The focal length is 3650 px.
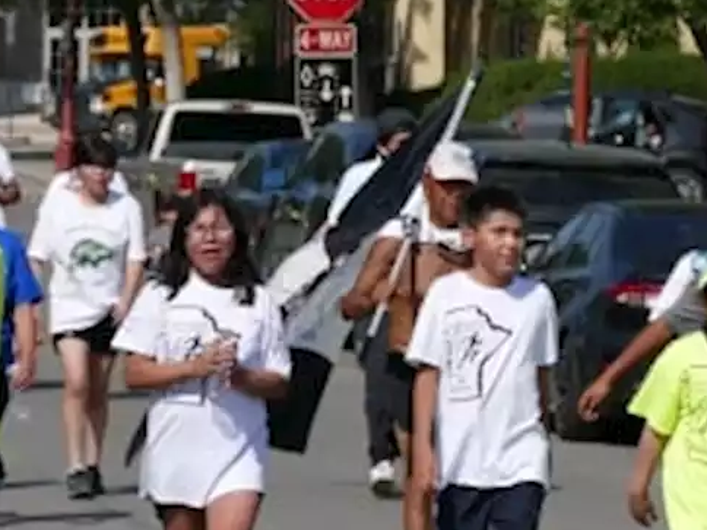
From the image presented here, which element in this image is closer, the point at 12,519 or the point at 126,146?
the point at 12,519

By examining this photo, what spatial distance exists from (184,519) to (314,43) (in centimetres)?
2636

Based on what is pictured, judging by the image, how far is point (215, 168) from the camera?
3979cm

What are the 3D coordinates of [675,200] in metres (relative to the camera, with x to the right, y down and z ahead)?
(2.08, -0.42, 23.62)

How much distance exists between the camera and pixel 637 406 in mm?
11197

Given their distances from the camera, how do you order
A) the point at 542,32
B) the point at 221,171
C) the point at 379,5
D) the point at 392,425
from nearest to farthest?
the point at 392,425
the point at 221,171
the point at 379,5
the point at 542,32

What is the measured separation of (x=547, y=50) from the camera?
239ft

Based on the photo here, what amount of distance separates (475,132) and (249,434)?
2279 cm

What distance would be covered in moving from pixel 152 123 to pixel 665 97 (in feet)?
23.3

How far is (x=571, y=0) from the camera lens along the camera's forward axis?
3162 centimetres

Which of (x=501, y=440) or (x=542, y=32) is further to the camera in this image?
(x=542, y=32)

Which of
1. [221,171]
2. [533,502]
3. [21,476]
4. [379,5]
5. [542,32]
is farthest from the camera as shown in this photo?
[542,32]

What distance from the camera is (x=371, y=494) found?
60.9ft

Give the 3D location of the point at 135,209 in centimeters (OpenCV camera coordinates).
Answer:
(-110, -28, 1847)

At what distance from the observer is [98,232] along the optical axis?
1831cm

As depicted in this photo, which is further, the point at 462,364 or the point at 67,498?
the point at 67,498

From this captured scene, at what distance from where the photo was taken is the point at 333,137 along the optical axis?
1223 inches

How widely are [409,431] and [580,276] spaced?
8.74 m

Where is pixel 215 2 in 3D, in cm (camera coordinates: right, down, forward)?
(-233, -443, 6170)

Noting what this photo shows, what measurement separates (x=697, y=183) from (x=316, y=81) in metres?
5.96

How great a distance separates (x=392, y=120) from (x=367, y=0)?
35.6m

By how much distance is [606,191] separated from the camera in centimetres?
2621

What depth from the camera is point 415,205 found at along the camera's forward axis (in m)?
13.7
